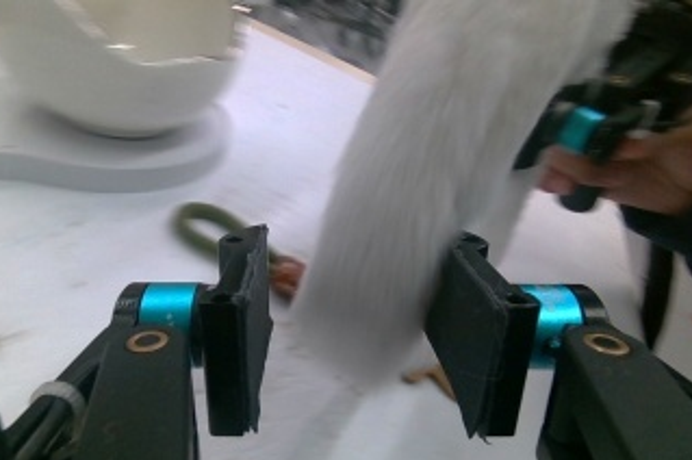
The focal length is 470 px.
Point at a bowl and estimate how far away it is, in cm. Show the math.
Pixel: (122, 64)
Edge pixels: (9, 69), (233, 69)
Apparent size = 233 - 9 = 224 px
Actual size ≈ 11.2 cm
Distance from the camera = focal length · actual size / apparent size = 470 · 11.2 / 224 = 23.5 cm
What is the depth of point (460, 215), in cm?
12.3
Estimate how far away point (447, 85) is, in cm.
11.6
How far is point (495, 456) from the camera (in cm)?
19.6
